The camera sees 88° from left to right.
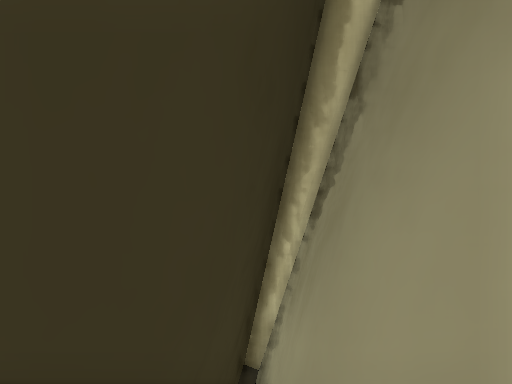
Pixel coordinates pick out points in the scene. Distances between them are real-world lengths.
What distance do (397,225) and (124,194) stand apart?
11.2cm

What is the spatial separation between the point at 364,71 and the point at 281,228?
1.881 ft

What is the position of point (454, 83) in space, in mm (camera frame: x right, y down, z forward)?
(77, -42, 101)

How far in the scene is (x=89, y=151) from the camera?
0.068 meters

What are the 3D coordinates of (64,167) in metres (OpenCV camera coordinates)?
(-0.046, -0.006, 0.062)

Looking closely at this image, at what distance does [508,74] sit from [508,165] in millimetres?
29

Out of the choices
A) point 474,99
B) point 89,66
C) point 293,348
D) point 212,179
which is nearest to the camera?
point 89,66

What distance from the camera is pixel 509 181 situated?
61 mm

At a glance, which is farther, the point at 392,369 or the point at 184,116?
the point at 184,116

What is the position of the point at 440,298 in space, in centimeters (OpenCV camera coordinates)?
(5.2, 3.0, 7.4)

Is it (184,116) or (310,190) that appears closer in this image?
(184,116)

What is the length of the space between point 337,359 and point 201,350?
17.8 cm

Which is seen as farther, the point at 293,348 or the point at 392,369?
the point at 293,348

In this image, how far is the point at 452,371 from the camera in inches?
2.43

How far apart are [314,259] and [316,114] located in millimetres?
388

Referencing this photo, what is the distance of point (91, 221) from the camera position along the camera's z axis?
76 millimetres

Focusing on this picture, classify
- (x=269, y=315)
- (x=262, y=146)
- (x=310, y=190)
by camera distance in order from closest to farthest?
(x=262, y=146) < (x=310, y=190) < (x=269, y=315)

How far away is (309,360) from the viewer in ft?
0.736

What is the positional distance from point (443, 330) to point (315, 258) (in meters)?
0.318

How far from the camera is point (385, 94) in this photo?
220mm

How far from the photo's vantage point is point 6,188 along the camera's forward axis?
0.052 m

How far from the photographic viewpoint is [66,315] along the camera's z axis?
0.250 ft

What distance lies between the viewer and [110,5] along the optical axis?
63mm
